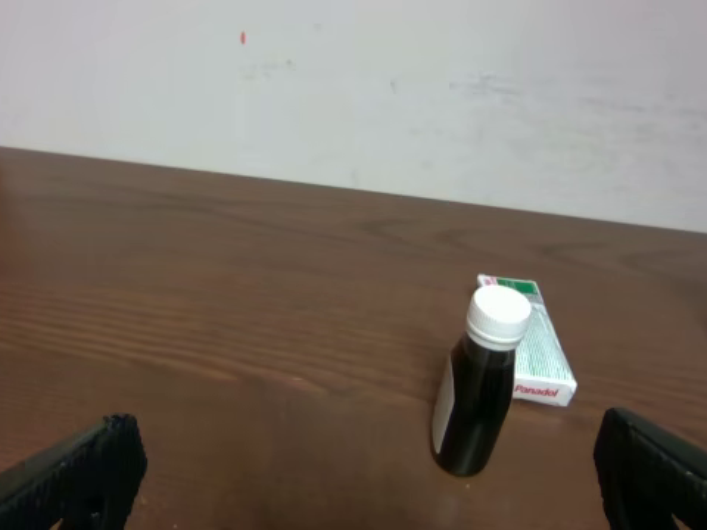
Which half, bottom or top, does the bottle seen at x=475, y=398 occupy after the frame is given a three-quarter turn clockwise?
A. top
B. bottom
A
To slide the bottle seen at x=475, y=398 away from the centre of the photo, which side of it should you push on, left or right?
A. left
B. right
A
